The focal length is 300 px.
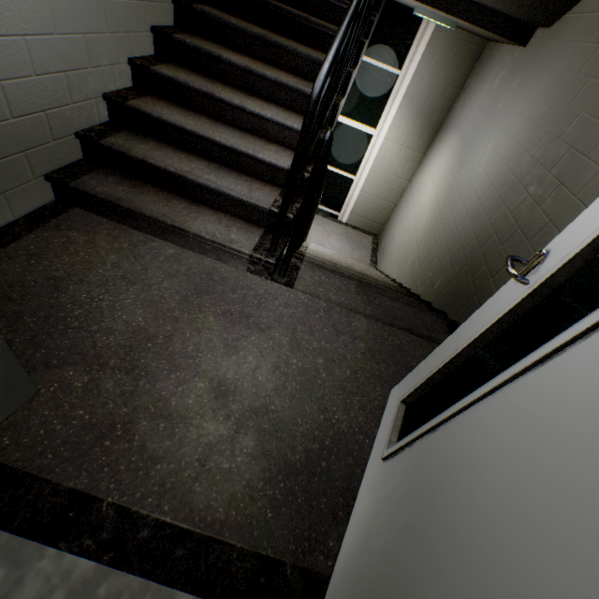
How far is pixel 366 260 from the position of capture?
5.72 metres

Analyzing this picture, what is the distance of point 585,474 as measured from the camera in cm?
46

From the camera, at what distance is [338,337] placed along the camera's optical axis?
1850mm

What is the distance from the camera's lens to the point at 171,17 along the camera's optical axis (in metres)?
2.38

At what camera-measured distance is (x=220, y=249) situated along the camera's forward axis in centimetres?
194

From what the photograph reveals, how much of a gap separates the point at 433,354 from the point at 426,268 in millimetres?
2284

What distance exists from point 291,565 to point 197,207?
1.98 m

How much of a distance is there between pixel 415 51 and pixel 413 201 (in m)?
2.19

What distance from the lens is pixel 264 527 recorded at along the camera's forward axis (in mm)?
1114

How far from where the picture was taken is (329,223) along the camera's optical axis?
20.6 feet

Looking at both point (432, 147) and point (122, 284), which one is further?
point (432, 147)

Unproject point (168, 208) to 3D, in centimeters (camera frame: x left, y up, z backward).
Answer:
(85, 60, -195)

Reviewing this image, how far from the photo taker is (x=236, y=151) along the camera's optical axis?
2066 mm

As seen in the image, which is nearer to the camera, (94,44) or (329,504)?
(329,504)

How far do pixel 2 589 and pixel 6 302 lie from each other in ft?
3.67

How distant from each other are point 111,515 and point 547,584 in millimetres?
1202

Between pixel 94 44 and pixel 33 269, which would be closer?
pixel 33 269

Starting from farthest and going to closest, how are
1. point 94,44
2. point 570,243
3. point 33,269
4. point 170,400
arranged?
point 94,44 → point 33,269 → point 170,400 → point 570,243

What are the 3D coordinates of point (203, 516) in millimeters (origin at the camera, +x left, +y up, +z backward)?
(348, -786, -1086)

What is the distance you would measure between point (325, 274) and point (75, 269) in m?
1.54

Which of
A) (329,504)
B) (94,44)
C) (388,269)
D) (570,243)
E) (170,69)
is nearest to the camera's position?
(570,243)

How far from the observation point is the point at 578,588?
0.39 m

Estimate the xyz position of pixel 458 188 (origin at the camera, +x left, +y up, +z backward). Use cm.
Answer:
(-178, 125, -337)
